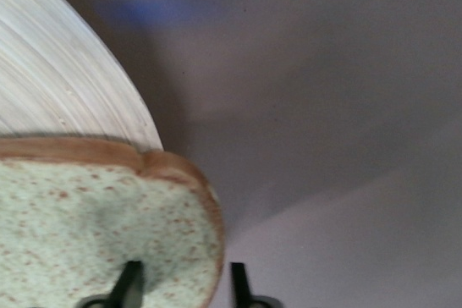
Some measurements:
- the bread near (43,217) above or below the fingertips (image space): Above
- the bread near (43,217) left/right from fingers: Left: 2.4 in
